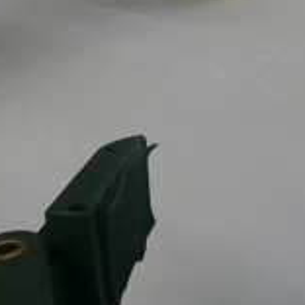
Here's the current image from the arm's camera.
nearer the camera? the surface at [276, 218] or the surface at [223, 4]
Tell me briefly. the surface at [276, 218]
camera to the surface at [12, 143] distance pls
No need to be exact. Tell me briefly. The depth is 252 millimeters.
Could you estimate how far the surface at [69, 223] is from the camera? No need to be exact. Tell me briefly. Roughly 75 millimeters from the viewpoint.
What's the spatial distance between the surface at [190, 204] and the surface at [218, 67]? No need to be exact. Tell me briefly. Approximately 117 millimeters.
